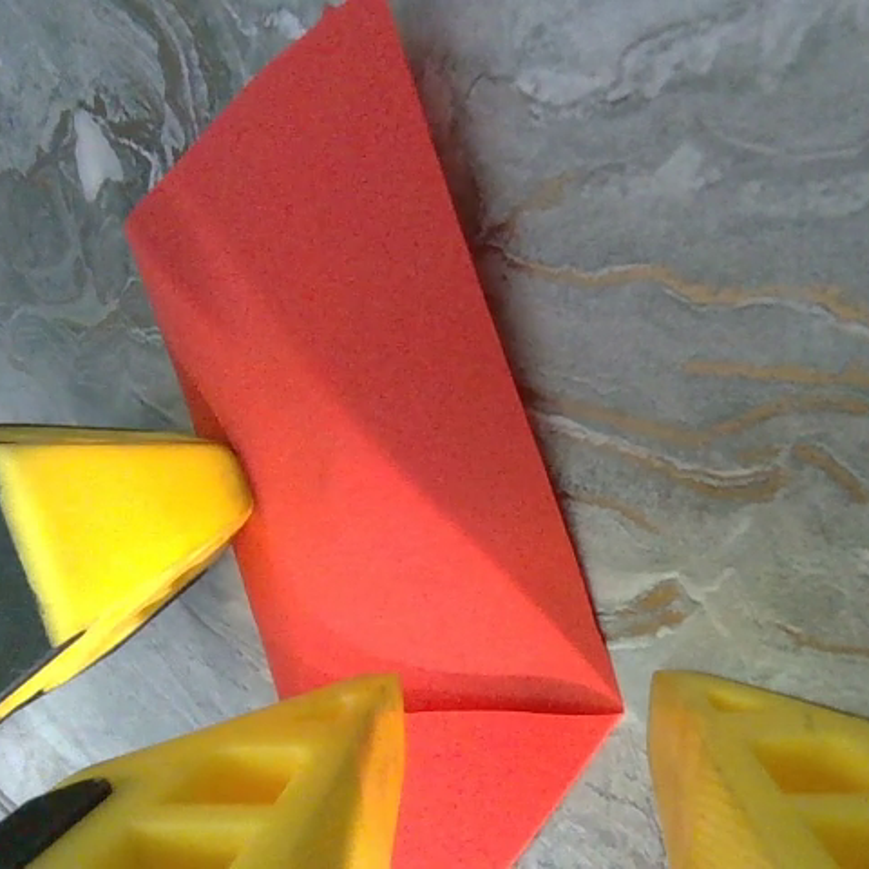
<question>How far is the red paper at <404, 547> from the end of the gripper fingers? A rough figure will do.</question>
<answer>35 mm.</answer>
